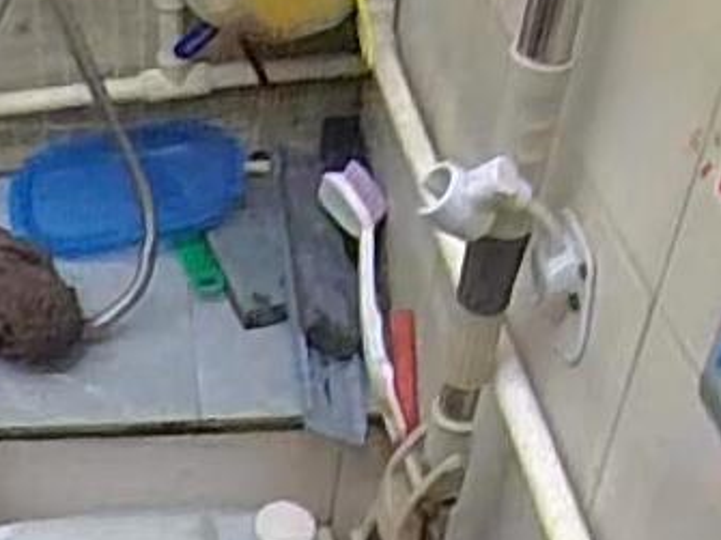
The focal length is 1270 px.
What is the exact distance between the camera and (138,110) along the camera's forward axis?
1.059 m

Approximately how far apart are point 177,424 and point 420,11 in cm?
35.0

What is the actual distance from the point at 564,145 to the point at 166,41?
499 mm

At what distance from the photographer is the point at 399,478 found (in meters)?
0.758

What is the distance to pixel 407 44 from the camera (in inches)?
36.63

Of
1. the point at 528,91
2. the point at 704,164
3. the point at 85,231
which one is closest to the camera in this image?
the point at 704,164

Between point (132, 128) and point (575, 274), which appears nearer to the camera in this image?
point (575, 274)

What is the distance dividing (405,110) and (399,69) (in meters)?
0.032

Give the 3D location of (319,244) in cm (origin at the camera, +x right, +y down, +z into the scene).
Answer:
(-3.3, -2.1, 102.0)

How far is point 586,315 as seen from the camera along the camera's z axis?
0.620m

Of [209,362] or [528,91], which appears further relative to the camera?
[209,362]

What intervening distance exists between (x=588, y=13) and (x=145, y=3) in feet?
1.739

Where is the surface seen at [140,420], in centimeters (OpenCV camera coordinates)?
(-16.3, 11.2, 93.7)

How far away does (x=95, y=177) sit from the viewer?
1068mm

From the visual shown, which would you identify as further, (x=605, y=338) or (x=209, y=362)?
(x=209, y=362)

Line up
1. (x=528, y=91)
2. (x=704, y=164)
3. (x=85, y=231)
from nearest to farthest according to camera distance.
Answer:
(x=704, y=164) < (x=528, y=91) < (x=85, y=231)

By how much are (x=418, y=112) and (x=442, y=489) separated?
0.328 m

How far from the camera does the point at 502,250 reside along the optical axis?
25.27 inches

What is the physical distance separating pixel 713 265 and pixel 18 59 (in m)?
0.679

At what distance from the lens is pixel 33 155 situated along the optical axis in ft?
3.517

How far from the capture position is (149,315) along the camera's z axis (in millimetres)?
1013

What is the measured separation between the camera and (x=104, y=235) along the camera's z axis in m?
1.057

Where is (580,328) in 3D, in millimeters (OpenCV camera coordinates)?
(107, 28, 629)
